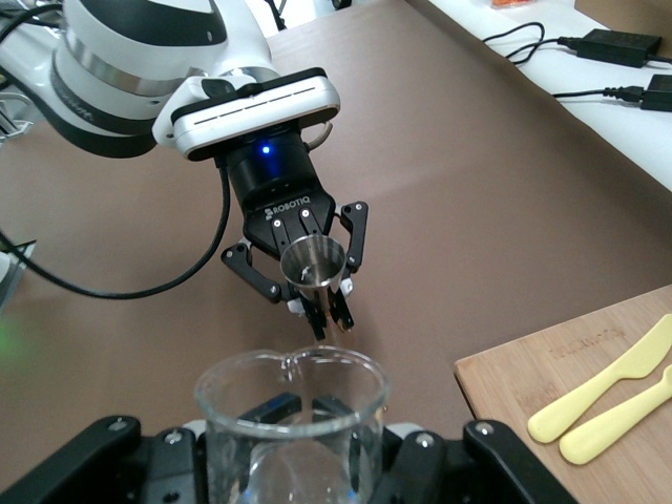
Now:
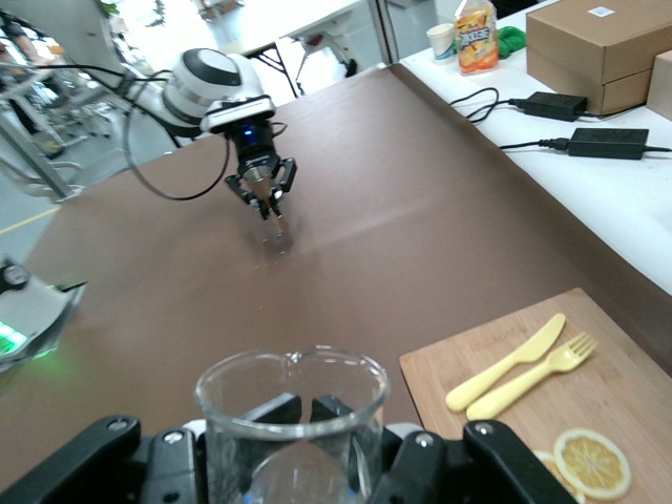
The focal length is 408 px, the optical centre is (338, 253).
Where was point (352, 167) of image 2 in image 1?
[366, 112]
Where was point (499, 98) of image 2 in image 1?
[544, 36]
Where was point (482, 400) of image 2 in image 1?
[580, 429]
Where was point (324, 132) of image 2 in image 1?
[328, 69]
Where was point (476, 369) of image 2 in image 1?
[562, 383]
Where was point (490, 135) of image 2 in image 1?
[538, 81]
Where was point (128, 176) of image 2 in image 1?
hidden
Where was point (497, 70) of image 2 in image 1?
[536, 4]
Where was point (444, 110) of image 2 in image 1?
[476, 48]
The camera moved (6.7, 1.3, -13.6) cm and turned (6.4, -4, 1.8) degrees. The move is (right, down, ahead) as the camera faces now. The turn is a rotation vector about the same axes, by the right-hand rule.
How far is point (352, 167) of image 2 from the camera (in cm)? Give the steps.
In image 1: (366, 112)
Lens distortion: small
With the camera's turn undone = (366, 112) rotated by (-6.4, 4, -1.8) degrees = (390, 159)
Shift in x = 390 - 352 = 38 px
Pixels from centre = 390 - 338 = 52 px
Depth = (focal length * move right - pixels from centre * move ahead) / shift = (408 * 6.7 - 52 * (-13.6)) / 38 = (2733.6 - (-707.2)) / 38 = 3440.8 / 38 = 90.5 cm
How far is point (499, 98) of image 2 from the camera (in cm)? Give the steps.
In image 1: (544, 36)
Lens distortion: small
With the camera's turn undone = (544, 36) rotated by (-6.4, 4, -1.8) degrees = (563, 78)
Shift in x = 563 - 499 = 64 px
Pixels from centre = 563 - 338 = 225 px
Depth = (focal length * move right - pixels from centre * move ahead) / shift = (408 * 6.7 - 225 * (-13.6)) / 64 = (2733.6 - (-3060)) / 64 = 5793.6 / 64 = 90.5 cm
